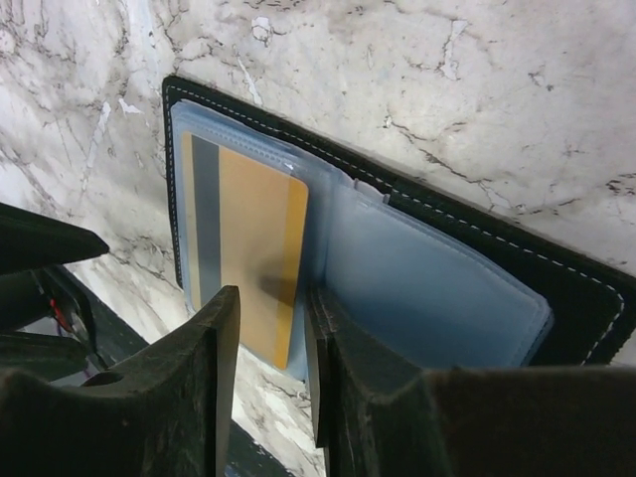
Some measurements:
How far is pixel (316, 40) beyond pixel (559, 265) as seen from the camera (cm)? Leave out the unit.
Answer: 2.1
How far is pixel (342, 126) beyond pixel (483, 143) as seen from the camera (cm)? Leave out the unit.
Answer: 2.3
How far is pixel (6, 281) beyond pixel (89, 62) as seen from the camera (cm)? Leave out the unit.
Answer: 19.2
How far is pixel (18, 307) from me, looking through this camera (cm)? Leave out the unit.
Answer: 39.5
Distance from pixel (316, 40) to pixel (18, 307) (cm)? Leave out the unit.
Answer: 42.0
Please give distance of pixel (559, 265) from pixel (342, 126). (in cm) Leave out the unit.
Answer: 6.4
